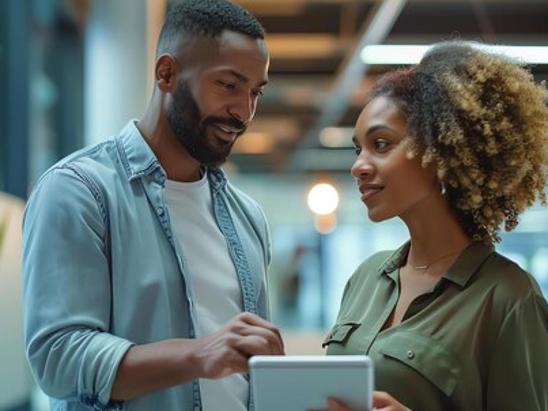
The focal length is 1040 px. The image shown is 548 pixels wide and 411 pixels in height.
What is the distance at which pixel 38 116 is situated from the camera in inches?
286

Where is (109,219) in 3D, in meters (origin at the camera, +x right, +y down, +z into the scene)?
(-0.30, 0.03, 1.86)

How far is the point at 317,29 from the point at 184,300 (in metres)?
8.40

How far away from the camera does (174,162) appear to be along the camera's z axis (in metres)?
2.05

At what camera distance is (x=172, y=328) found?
1.87 metres

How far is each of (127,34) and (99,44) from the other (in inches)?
8.2

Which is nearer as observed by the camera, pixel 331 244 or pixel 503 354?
pixel 503 354

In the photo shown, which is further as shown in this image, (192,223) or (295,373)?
(192,223)

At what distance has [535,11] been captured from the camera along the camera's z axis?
9.32m

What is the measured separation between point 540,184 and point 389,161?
27 centimetres

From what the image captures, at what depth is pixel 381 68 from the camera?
9.01m

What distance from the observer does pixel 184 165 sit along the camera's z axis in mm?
2065

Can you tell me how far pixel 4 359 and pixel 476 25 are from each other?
19.8ft

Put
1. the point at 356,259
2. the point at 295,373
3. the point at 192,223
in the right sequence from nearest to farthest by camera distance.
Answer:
the point at 295,373, the point at 192,223, the point at 356,259

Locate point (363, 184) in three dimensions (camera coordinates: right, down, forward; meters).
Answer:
(0.16, -0.04, 1.90)

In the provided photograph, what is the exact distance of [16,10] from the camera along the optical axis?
6483mm

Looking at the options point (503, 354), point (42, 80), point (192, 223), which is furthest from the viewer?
point (42, 80)

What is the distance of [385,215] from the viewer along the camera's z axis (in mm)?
1894

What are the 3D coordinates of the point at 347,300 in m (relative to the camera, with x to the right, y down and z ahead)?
(0.15, 0.19, 2.13)

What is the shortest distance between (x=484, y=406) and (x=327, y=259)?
12.5 meters

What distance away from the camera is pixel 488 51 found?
1.91m

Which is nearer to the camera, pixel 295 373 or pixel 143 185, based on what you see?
pixel 295 373

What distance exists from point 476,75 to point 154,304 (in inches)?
27.7
